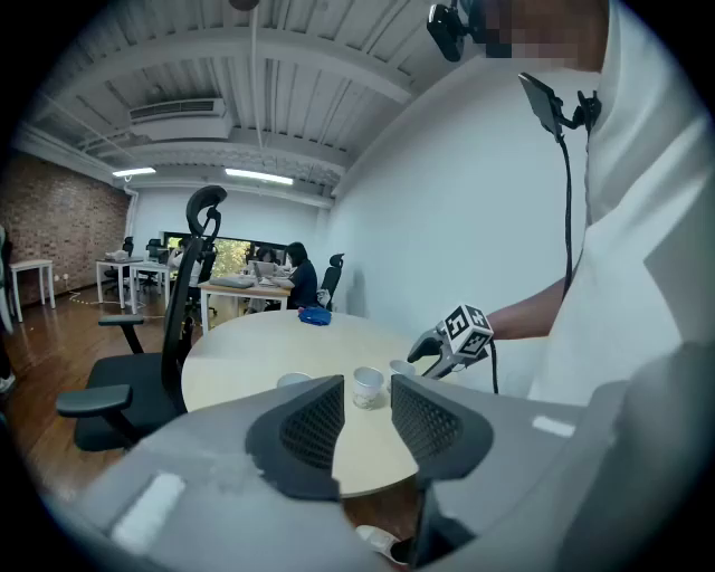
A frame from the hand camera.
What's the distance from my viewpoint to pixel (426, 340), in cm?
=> Estimated at 36.7 centimeters.
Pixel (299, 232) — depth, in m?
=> Pixel (299, 232) sits about 3.145 meters away.
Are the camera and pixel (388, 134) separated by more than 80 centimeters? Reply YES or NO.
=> YES
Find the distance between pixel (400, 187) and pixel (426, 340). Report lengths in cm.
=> It's about 123.1 centimeters.
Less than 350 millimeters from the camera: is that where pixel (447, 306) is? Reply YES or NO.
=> NO
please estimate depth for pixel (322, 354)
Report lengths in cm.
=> Estimated at 56.7 centimeters.
